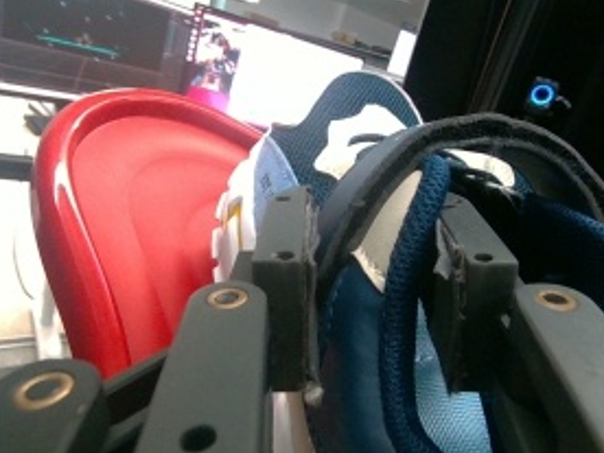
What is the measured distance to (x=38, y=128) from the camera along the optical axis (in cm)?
125.2

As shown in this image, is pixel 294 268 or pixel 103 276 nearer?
pixel 294 268

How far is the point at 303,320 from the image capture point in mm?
84

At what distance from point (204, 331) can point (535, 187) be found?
0.085m

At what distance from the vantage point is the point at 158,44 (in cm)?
151.5

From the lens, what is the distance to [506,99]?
1319mm

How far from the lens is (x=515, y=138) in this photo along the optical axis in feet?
0.332

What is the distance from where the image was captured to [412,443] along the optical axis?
0.084 m

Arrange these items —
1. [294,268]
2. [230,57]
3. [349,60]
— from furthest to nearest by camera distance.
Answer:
[349,60]
[230,57]
[294,268]

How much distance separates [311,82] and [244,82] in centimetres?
26.7

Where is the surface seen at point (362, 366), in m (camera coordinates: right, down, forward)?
(0.012, 0.027, 0.090)

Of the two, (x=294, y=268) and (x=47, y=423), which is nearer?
(x=47, y=423)

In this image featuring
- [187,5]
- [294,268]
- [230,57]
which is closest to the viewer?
[294,268]

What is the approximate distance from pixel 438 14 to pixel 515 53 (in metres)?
0.256

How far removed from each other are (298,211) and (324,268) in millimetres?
17

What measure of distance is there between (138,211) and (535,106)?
1396mm

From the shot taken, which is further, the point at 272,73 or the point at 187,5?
the point at 272,73

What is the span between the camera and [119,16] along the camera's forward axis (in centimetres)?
140.5

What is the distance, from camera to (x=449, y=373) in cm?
8.2

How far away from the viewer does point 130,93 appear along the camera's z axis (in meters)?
0.231

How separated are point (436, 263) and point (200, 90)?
1691mm

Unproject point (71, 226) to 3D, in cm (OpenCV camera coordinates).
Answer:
(-8.4, 0.0, 17.9)

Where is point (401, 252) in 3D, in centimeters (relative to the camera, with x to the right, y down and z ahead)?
(1.9, 0.5, 9.0)
